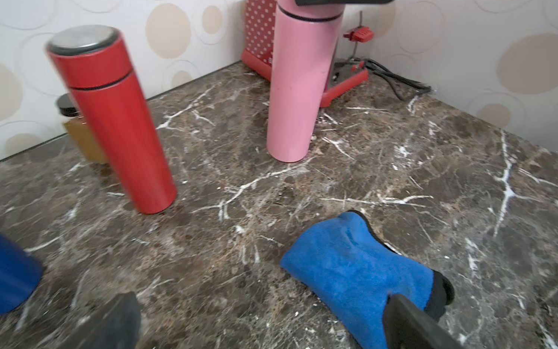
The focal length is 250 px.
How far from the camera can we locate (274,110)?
32.9 cm

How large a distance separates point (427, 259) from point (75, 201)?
504mm

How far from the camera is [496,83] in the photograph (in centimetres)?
55.9

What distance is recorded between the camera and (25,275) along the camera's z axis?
0.874 feet

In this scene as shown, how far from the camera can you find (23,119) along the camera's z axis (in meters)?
0.416

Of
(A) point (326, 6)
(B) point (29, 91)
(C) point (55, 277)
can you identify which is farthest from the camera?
(B) point (29, 91)

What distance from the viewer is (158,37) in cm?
51.4

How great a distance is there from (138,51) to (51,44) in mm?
355

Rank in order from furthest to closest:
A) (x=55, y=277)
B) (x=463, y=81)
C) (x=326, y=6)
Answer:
(x=463, y=81) > (x=55, y=277) > (x=326, y=6)

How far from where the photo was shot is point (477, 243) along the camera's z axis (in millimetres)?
370

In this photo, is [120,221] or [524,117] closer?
[120,221]

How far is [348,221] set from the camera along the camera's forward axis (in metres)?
0.317

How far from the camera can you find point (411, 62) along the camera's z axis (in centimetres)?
65.1

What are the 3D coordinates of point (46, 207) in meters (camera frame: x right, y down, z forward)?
(-0.344, 0.046, 0.346)

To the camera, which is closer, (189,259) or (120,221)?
(189,259)

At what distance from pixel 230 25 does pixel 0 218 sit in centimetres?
57.9

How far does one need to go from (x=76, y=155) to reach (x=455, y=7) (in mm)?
791

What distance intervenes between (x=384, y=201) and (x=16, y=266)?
0.475 m

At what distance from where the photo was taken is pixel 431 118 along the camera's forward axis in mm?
543

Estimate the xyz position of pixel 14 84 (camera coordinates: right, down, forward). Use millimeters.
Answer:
(-448, -143, 384)

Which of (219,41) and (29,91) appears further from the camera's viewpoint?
(219,41)

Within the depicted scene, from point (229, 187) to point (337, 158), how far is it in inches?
7.66

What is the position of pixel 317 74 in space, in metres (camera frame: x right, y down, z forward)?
(0.041, -0.103, 0.276)
